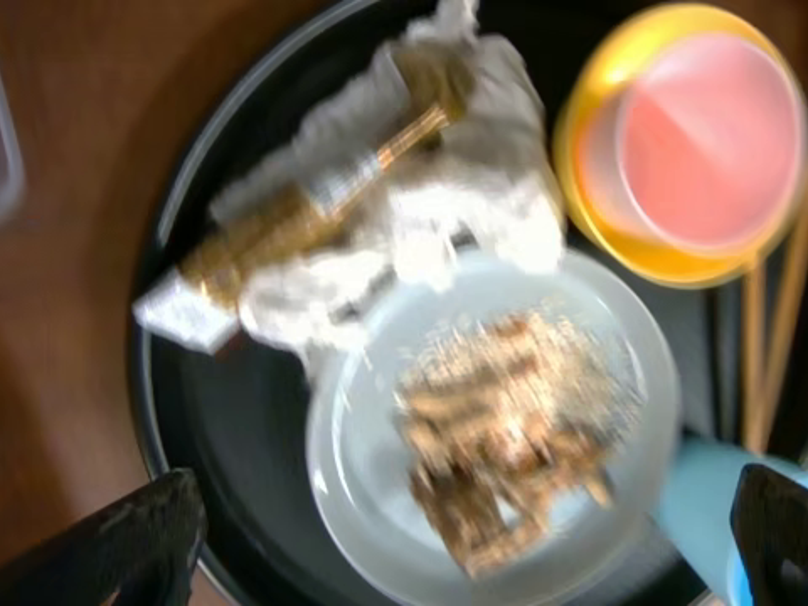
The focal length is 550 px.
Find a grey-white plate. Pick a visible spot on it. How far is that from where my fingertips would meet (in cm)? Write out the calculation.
Where the fingertips would meet: at (467, 498), depth ~ 9.5 cm
Grey-white plate: at (382, 536), depth ~ 26.6 cm
Forward = object depth - fingertip depth = 26.6 - 9.5 = 17.1 cm
Right of the fingertips ~ -4.3 cm
Down from the fingertips ~ 7.9 cm
Total distance = sqrt(forward**2 + right**2 + down**2) = sqrt(17.1**2 + (-4.3)**2 + 7.9**2) = 19.3 cm
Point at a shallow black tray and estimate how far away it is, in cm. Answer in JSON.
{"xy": [219, 404], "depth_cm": 24.5}
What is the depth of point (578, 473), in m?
0.282
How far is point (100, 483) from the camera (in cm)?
23.9
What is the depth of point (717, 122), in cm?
20.0
